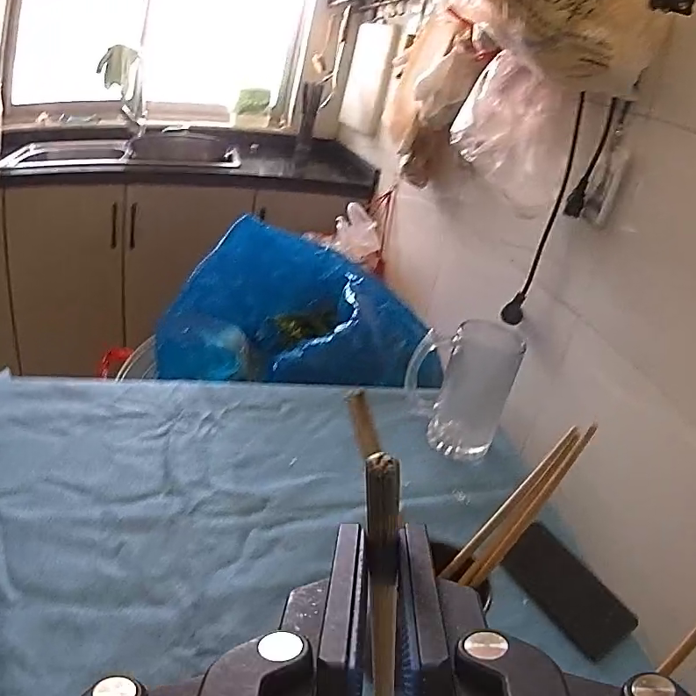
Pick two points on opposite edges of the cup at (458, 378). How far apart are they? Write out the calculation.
Real span ≈ 16.4 cm
Opposite edges: (434, 448), (480, 320)
Span in the image = √((480 − 434)² + (448 − 320)²) = 136 px
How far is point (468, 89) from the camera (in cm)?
86.6
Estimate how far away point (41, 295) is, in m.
1.339
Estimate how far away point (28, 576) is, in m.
0.366
